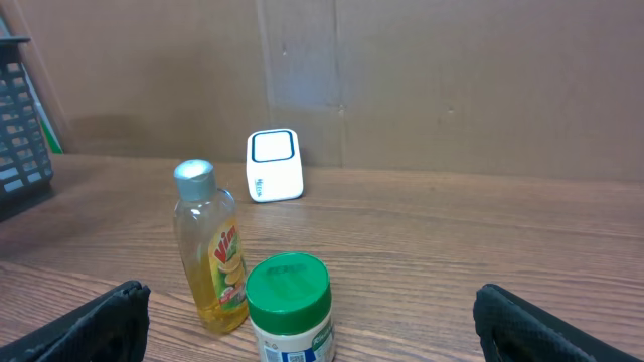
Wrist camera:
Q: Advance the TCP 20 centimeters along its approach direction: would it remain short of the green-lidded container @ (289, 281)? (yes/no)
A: No.
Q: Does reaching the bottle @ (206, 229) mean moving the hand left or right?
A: Left.
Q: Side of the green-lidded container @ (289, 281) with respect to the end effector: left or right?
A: Left.
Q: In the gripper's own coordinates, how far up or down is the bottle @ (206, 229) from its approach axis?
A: Down by 80 millimeters.
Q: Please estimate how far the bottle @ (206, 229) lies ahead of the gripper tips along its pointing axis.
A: 157 millimeters.
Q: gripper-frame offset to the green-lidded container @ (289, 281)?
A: Left by 24 millimeters, down by 104 millimeters and forward by 124 millimeters.
